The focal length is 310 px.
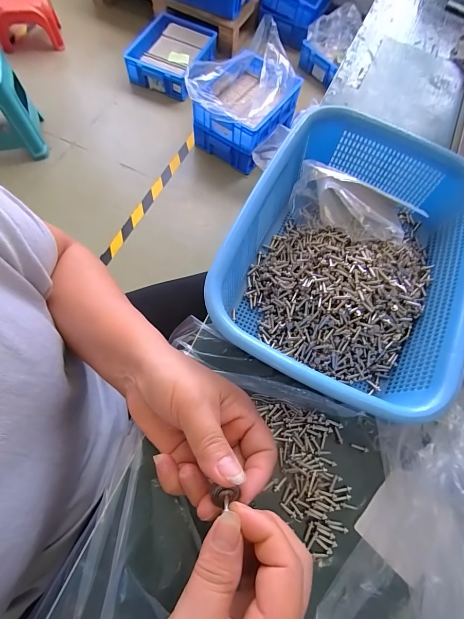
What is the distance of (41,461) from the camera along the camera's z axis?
0.235 m

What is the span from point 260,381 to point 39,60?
268.3cm

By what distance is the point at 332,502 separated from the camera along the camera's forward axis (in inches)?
9.54

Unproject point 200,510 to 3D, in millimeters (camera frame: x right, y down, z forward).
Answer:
(-19, 124, 181)

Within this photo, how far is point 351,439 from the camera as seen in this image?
0.269 m

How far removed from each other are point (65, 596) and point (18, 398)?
0.142 metres

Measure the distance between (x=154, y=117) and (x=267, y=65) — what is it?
23.80 inches

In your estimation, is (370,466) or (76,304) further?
(76,304)

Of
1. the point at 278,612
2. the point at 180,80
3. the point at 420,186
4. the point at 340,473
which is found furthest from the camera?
the point at 180,80

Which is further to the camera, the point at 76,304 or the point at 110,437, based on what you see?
the point at 110,437

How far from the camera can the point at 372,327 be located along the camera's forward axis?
274mm

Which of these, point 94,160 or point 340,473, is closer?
point 340,473

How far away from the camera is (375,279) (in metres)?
0.285

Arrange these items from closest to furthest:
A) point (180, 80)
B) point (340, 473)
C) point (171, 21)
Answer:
point (340, 473), point (180, 80), point (171, 21)

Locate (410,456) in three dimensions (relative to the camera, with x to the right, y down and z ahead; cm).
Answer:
(15.0, 12.4, 24.7)

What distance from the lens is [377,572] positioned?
0.213 meters

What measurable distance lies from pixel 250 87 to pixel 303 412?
62.42 inches

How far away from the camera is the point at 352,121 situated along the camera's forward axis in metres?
0.339

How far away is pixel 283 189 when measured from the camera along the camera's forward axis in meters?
0.322

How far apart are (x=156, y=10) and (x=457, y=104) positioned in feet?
6.914

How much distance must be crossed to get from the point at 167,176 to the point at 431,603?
149.7 cm

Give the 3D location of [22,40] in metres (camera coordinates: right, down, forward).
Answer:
(-1.098, -1.396, 1.732)

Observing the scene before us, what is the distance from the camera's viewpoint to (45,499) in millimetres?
238
